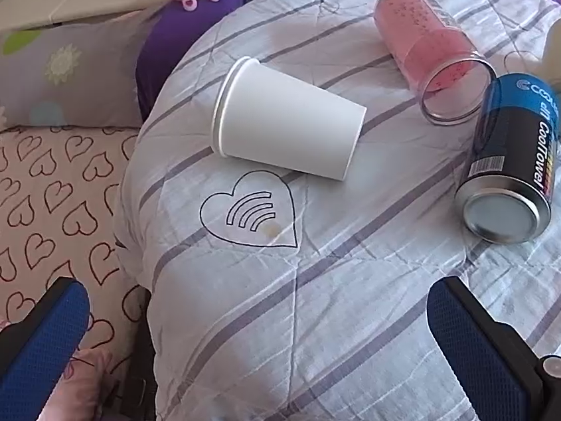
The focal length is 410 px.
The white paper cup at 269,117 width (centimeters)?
6 cm
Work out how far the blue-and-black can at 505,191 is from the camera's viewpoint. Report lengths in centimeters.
20 cm
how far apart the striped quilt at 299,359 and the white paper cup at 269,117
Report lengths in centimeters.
15 cm
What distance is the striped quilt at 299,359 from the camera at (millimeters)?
213 mm
